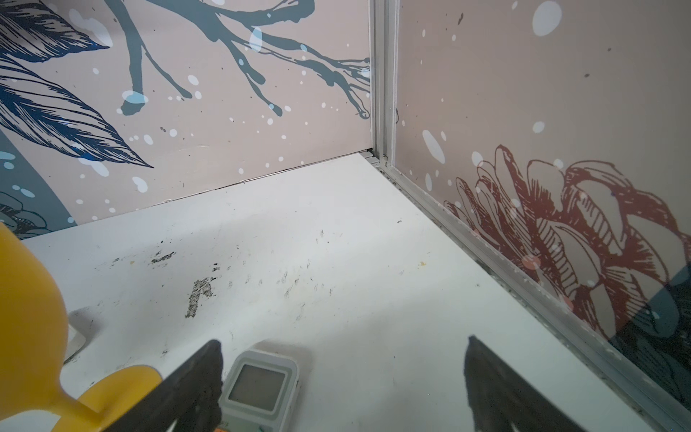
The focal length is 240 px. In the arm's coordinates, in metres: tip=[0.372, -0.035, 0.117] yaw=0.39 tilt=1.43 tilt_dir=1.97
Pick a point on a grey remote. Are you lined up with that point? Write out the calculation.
Grey remote: at (260, 389)
Spot straight below the gripper: below the picture
Gap right in the picture: about -0.064 m
Gap up in the picture: about 0.024 m
Picture right, in the arm's axes = (cos(yaw), sin(yaw)) = (cos(0.39), sin(0.39)) = (0.925, 0.380)
Picture up, in the arm's axes = (-sin(yaw), cos(yaw)) = (-0.380, 0.925)
Move = gap right * picture right + gap up * picture up = -0.064 * (0.925, 0.380) + 0.024 * (-0.380, 0.925) = (-0.068, -0.002) m
Target = tip + move = (0.372, -0.035) + (-0.068, -0.002) = (0.304, -0.037) m
Length of the move = sqrt((-0.068)^2 + (-0.002)^2) = 0.068 m
Lined up (within 0.02 m)? 0.068 >= 0.02, so no
